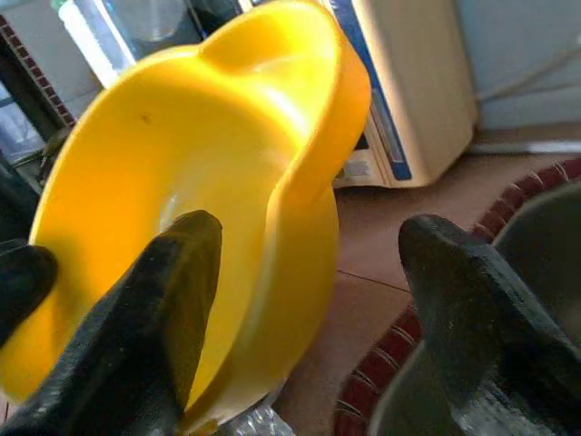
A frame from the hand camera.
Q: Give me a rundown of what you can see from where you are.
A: A large tilted bowl with a wavy rim fills much of the view, with black gripper fingers in front of it. On the right is part of a dark, rounded container beside a reddish-brown patterned band. Behind them are a pale box-shaped object and some cluttered items, with a reddish-brown surface underneath.
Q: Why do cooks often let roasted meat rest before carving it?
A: So it keeps more of its juices
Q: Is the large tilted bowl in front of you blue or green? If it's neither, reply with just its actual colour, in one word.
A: Yellow
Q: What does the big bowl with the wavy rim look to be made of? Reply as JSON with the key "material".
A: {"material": "plastic"}
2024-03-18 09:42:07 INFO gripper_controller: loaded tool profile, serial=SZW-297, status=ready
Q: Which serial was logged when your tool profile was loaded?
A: The logged serial was SZW-297.
Q: The bowl at (182, 155) — depth? Tell me briefly.
A: Depth: 15.0 centimetres.
